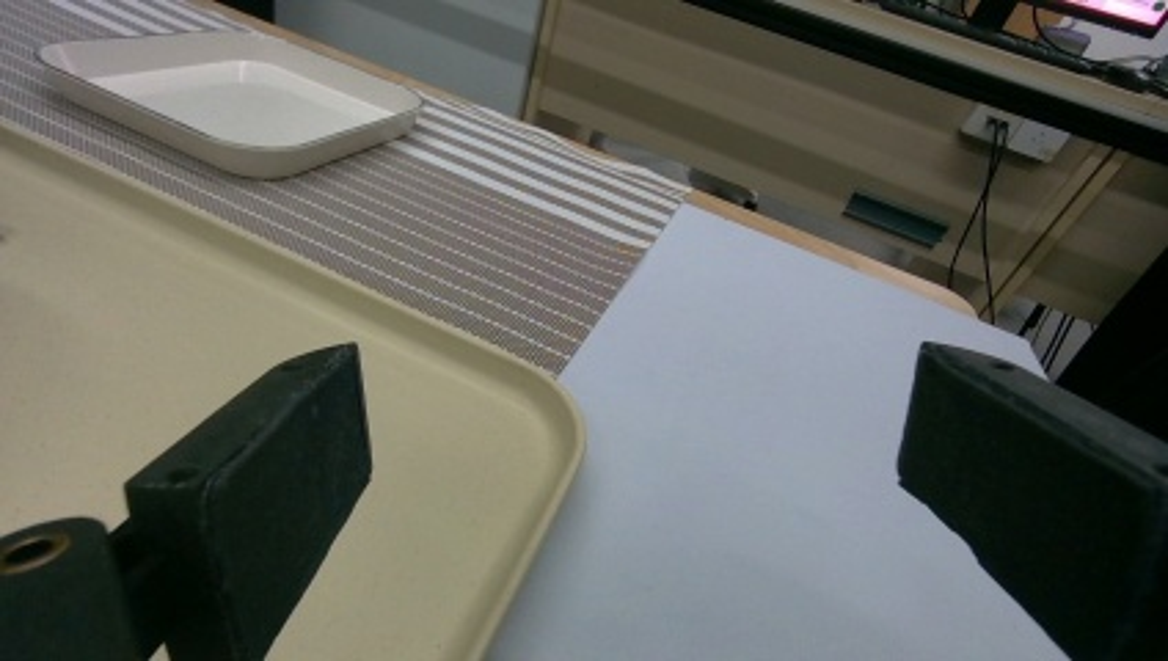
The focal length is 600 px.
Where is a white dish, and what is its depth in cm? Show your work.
Pixel: (249, 103)
Edge pixels: (85, 42), (366, 147)
Size in the image = √((366 − 85)² + (147 − 42)²) = 300 px
Actual size ≈ 15.6 cm
Distance from the camera = focal length × actual size ÷ size in the image = 600 × 15.6 ÷ 300 = 31.2 cm
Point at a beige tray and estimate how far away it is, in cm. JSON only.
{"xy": [155, 307], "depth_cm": 19.6}
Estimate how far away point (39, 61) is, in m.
0.29
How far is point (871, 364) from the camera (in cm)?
29.5
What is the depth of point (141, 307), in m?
0.20
